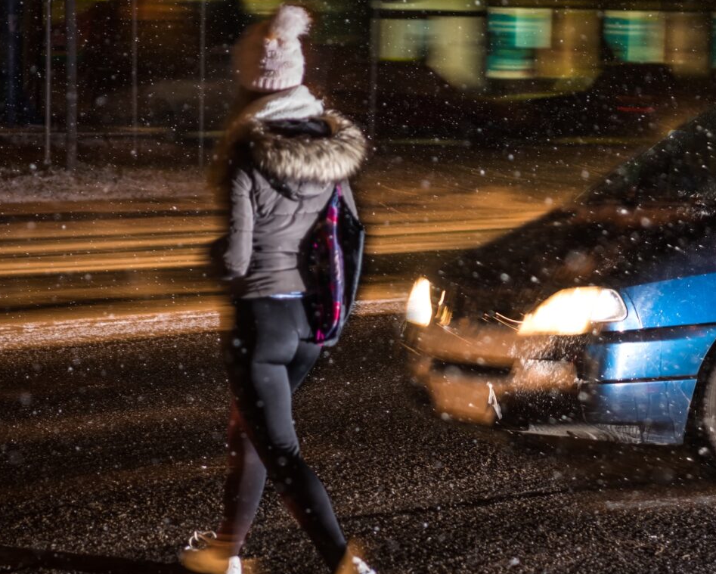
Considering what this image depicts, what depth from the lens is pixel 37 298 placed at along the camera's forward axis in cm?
1038

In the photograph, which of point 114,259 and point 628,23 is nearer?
point 114,259

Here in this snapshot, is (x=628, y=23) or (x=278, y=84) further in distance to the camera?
(x=628, y=23)

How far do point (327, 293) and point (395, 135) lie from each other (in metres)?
23.2

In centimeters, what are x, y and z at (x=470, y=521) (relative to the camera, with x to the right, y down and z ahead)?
(43, 90, 520)

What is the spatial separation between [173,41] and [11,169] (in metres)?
12.3

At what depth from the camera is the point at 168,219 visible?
15.9 metres

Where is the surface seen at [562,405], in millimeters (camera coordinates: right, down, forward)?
(810, 469, 5360)

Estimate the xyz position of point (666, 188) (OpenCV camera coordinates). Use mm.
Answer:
(1397, -445, 6113)

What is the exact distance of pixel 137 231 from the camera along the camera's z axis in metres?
14.8

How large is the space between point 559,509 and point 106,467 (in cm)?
198

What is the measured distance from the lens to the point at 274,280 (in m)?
4.14

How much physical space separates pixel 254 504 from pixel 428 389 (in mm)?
1462

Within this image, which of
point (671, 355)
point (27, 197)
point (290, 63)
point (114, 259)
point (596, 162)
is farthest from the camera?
point (596, 162)

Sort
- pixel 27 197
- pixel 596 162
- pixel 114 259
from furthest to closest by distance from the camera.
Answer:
pixel 596 162 > pixel 27 197 > pixel 114 259

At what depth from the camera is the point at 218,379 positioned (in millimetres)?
7695

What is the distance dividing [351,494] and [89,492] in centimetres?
107

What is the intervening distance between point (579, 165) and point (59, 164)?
29.0 feet

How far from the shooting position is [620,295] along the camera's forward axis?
5.34 m

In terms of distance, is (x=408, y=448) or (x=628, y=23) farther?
(x=628, y=23)

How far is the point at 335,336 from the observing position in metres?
4.23

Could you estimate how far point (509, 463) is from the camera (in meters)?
6.02

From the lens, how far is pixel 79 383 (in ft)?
24.8
